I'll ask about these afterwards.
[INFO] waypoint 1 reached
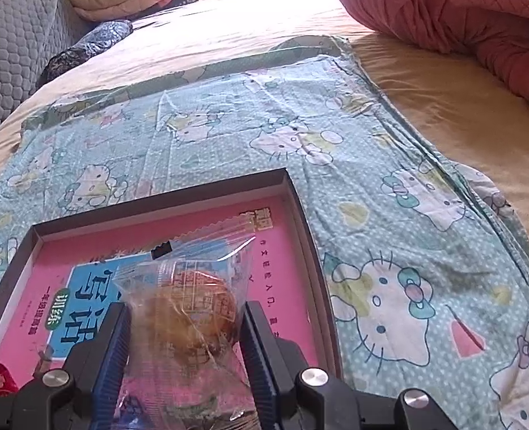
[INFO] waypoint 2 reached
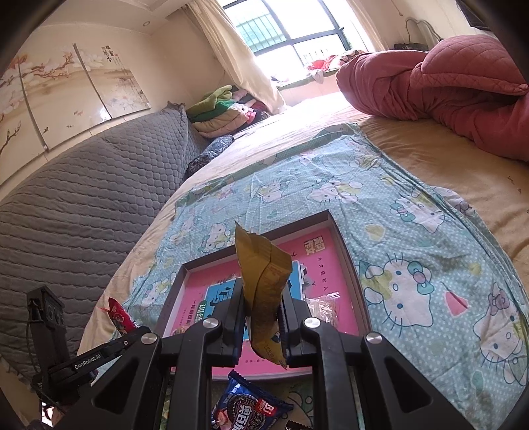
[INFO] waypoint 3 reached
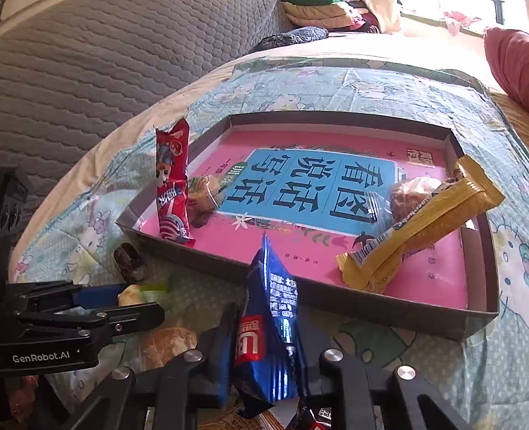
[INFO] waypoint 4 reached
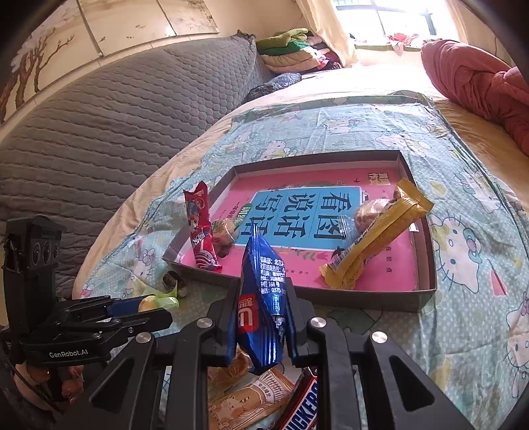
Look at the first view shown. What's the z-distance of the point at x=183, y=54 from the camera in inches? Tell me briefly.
31.3 in or so.
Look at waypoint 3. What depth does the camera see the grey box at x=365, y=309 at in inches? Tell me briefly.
Around 4.6 in.
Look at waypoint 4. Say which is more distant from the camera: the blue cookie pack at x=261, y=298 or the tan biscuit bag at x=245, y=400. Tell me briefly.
the tan biscuit bag
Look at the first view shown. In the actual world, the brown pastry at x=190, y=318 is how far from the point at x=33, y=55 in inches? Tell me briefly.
About 52.9 in.
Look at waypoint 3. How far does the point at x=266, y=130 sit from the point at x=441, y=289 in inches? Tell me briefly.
That's roughly 11.2 in.
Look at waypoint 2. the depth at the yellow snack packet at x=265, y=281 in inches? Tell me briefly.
Roughly 3.7 in from the viewpoint.
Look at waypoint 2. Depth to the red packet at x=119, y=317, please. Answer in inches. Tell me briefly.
Approximately 7.3 in.
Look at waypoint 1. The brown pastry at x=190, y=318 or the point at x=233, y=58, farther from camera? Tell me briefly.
The point at x=233, y=58 is the farther one.
